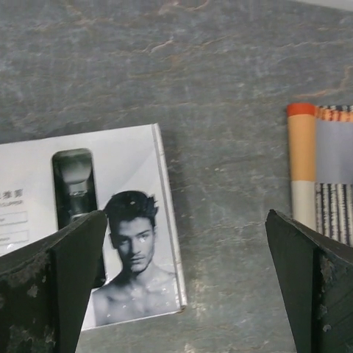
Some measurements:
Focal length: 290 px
1. Measured only along the gripper's pointing direction, how far away from the fingertips is the slim black-and-silver hair clipper at (76, 184)?
~11.7 centimeters
2. Tell me which way, left or right, the TCP should go for the slim black-and-silver hair clipper at (76, 184).
Left
